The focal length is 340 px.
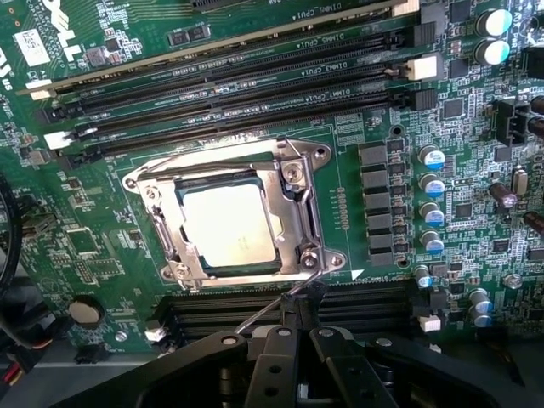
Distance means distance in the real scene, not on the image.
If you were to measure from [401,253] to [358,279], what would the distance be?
0.084 ft

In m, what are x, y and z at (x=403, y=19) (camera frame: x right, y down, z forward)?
(0.047, -0.067, 0.118)

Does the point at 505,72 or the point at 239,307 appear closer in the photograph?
the point at 505,72

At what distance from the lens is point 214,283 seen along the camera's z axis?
0.611 feet

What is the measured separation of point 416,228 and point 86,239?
0.575ft

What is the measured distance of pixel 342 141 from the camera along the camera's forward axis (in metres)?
0.142

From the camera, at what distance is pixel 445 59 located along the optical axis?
12.3cm

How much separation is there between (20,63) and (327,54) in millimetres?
135

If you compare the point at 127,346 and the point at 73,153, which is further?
the point at 127,346

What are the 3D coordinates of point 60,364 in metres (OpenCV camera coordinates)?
(-0.148, 0.110, 0.232)

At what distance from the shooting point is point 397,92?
0.397ft

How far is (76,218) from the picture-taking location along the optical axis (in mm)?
182

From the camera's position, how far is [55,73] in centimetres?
14.7

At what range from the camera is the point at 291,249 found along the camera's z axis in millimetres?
161

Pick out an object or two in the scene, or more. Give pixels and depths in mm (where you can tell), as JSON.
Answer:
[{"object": "cpu", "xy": [226, 223], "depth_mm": 159}, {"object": "lever", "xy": [246, 325]}]

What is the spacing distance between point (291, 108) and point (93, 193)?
0.366ft

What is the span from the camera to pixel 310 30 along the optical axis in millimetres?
124

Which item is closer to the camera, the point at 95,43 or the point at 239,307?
the point at 95,43
